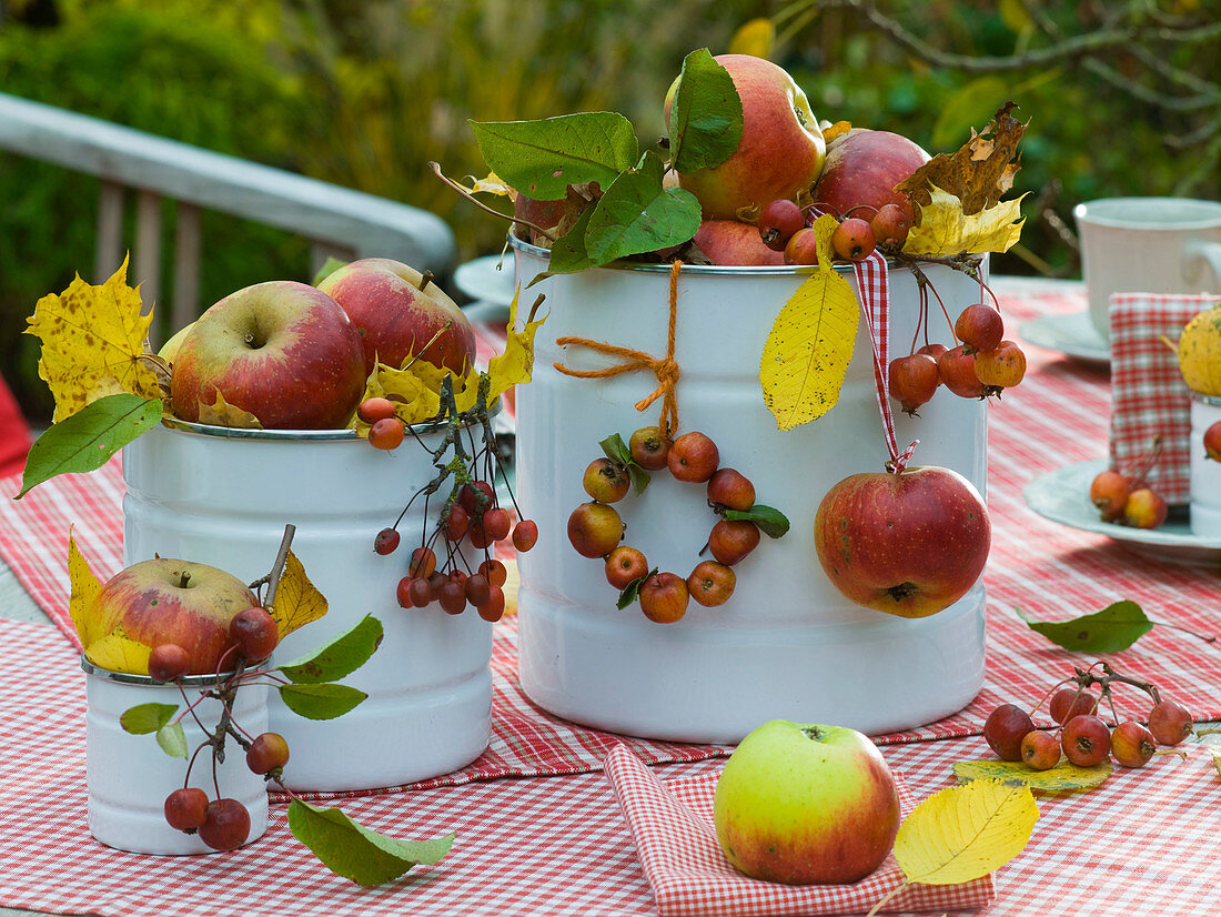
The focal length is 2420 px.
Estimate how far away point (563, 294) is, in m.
1.116
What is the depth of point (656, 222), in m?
1.057
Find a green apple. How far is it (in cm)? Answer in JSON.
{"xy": [806, 805], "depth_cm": 94.6}
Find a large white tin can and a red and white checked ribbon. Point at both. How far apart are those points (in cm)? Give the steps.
Large white tin can: pixel (675, 519), depth ~ 110.3 cm
Red and white checked ribbon: pixel (881, 345), depth ~ 107.0 cm
Gap across the image ~ 11.9 cm
Depth gap = 110.3 - 107.0 = 3.3 cm
Total distance = sqrt(gap across the image**2 + depth gap**2) = sqrt(11.9**2 + 3.3**2) = 12.3 cm
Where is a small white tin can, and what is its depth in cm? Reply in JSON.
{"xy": [151, 769], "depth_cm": 98.6}
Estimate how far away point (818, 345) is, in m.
1.058
